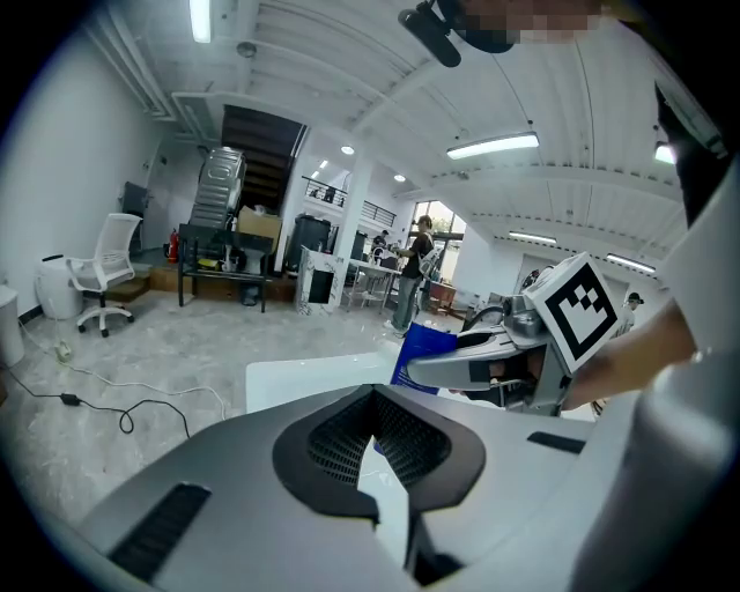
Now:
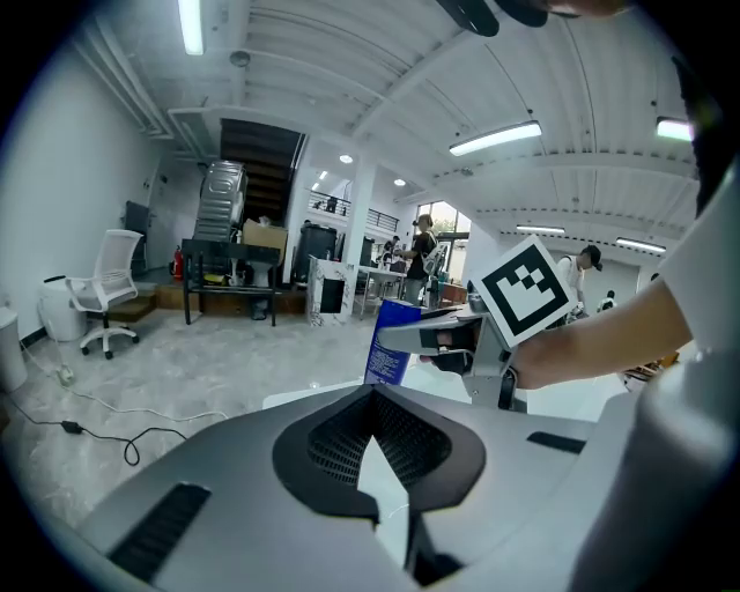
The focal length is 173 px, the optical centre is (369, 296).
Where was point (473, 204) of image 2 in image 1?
[469, 207]
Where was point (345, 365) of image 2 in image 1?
[329, 353]
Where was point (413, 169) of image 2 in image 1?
[411, 167]
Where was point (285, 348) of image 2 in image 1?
[272, 334]
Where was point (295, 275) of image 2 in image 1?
[287, 264]
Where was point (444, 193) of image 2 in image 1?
[441, 194]
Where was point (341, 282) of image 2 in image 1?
[330, 274]
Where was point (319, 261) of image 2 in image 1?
[311, 253]
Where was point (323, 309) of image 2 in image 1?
[311, 299]
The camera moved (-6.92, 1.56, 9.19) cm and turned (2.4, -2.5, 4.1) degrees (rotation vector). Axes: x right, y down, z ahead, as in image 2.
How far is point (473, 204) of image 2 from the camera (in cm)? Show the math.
In image 1: (469, 207)
Lens distortion: too large to triangulate
Depth by eye ≈ 374.5 cm
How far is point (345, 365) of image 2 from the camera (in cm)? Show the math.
In image 1: (329, 353)
Lens distortion: small
Corrected for the turn = (329, 353) rotated by (-2.4, 2.5, -4.1) degrees = (341, 363)
Shift in x = 341 - 345 = -4 px, too small to triangulate
Depth by eye ≈ 139.1 cm
